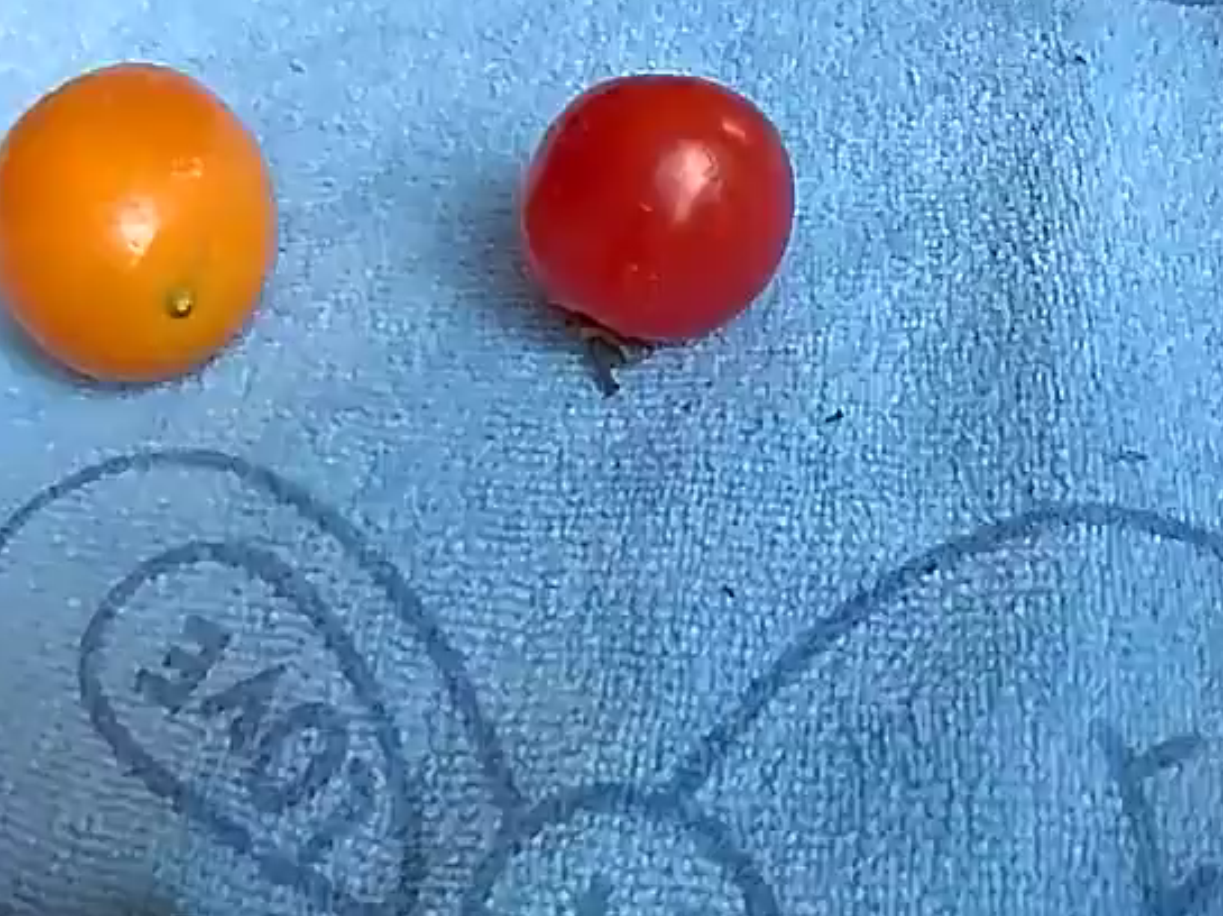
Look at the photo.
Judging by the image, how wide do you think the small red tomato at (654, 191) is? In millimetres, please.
27
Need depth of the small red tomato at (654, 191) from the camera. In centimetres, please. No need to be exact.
13
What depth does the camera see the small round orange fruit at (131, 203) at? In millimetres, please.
136
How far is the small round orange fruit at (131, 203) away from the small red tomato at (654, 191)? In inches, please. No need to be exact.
2
